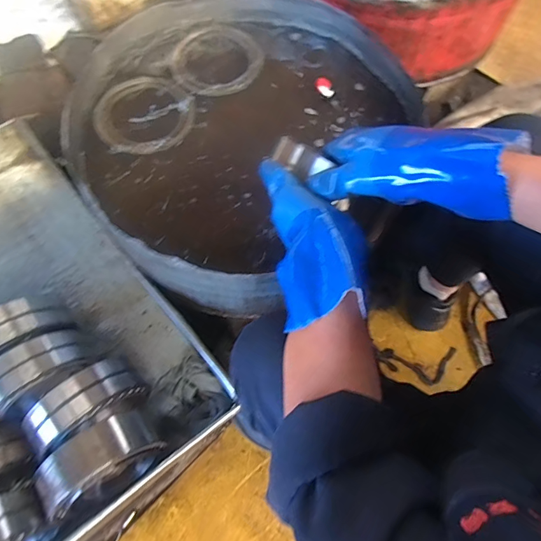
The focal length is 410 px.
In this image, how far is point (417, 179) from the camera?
36.9cm

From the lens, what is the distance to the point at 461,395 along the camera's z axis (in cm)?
43.3

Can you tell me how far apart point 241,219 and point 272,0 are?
441 mm

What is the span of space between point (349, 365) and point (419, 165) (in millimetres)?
183

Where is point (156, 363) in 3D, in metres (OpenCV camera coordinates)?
(-0.202, 0.165, 0.727)

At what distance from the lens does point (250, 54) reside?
770 mm

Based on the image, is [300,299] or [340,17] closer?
[300,299]

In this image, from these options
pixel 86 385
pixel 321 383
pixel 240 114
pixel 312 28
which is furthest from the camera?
pixel 312 28

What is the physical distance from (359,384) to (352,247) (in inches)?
4.93

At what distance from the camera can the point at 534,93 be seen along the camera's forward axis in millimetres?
781

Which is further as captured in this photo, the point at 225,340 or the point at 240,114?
the point at 225,340

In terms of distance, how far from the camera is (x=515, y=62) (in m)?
1.129

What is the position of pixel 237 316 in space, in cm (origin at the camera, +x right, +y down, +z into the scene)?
(-5.7, 7.9, 70.8)

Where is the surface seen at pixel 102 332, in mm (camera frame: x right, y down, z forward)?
(-307, 113, 751)

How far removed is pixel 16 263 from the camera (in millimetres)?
795

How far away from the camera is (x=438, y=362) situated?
0.848 meters

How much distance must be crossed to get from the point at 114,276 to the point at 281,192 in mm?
477

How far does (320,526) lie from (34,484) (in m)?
0.480

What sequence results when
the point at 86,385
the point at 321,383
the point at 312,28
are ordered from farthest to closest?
the point at 312,28 > the point at 86,385 > the point at 321,383

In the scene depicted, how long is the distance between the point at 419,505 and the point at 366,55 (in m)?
0.735

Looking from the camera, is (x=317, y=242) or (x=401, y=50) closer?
(x=317, y=242)

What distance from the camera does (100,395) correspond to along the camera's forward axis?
1.943ft

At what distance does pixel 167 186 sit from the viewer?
0.649 meters
